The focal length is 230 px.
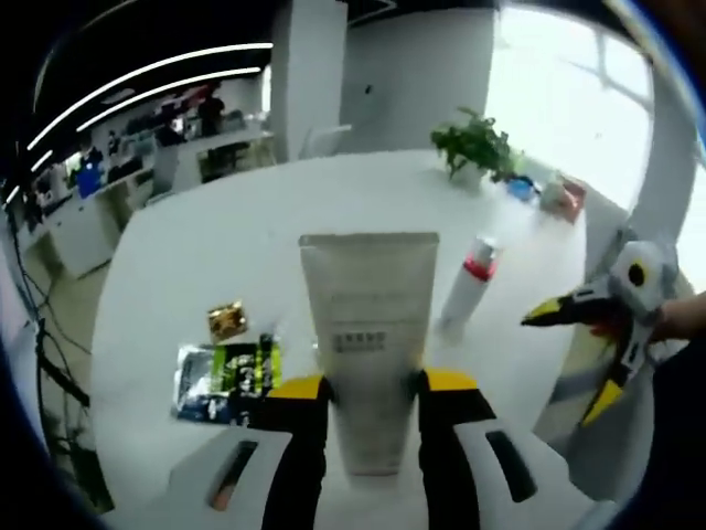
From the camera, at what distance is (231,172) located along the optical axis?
2.85m

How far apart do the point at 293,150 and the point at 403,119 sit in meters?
1.47

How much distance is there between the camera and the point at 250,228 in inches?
20.94

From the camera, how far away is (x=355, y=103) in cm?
300.0

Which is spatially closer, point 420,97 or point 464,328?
point 464,328

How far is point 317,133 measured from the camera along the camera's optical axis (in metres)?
1.03

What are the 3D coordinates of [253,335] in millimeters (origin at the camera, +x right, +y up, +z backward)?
(-152, -103, -305)

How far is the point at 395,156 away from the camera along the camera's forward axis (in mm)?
1211

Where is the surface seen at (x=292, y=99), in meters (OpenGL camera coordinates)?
(-0.746, 1.875, -2.131)

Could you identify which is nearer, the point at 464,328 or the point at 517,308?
the point at 464,328

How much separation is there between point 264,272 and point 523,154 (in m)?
1.85

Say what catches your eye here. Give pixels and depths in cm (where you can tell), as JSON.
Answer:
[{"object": "small gold packet", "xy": [226, 320], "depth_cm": 31.5}, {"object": "potted plant", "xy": [472, 146], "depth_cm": 75.4}, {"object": "round white table", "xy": [199, 254], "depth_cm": 44.0}, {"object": "white squeeze tube", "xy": [368, 320]}, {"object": "green-black sachet", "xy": [245, 368], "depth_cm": 26.0}, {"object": "blue-silver sachet", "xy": [196, 387], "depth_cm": 22.2}]

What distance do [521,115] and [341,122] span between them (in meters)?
2.79

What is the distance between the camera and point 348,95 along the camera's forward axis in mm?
3025

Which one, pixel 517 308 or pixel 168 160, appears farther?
pixel 168 160

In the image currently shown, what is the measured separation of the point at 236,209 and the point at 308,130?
2418 mm

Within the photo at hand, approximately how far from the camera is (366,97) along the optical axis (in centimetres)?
281.9

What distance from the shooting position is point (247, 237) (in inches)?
19.58
